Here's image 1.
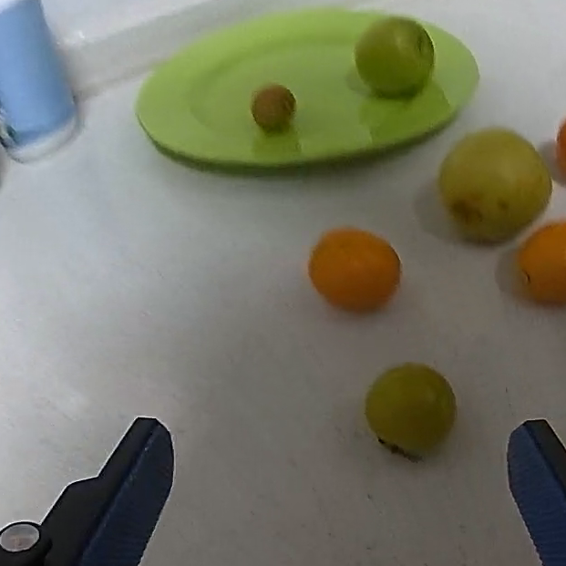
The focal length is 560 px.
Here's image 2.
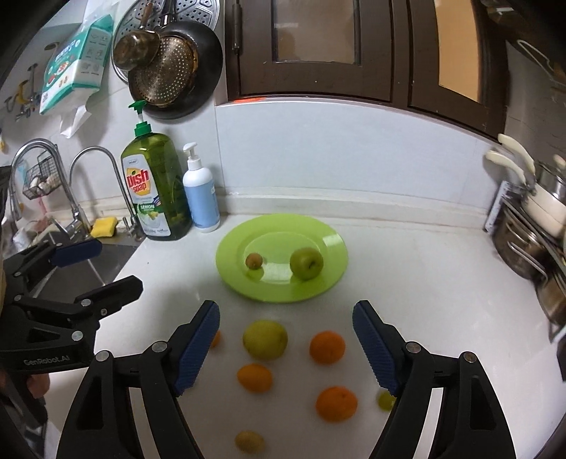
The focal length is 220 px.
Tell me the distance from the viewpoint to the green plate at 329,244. approximately 38.6 centimetres
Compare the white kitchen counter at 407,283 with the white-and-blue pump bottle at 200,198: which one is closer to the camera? the white kitchen counter
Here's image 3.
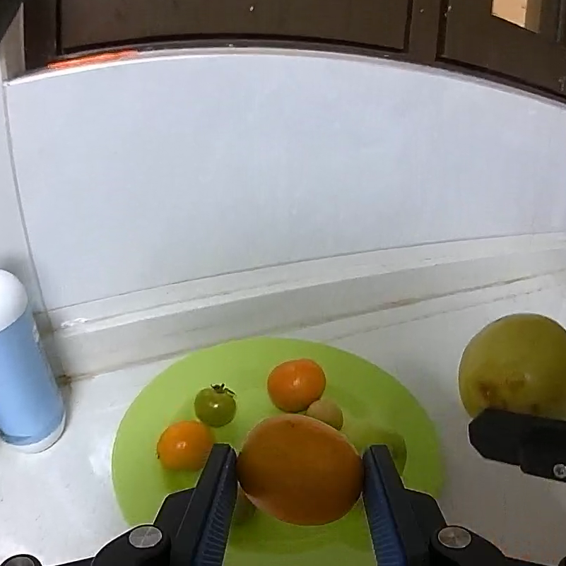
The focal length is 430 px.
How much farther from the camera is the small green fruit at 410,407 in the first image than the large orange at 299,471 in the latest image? 6.0 centimetres
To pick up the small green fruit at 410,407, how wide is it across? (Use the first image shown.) approximately 3.0 centimetres
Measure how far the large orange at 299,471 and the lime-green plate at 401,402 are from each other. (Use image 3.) approximately 22.8 centimetres
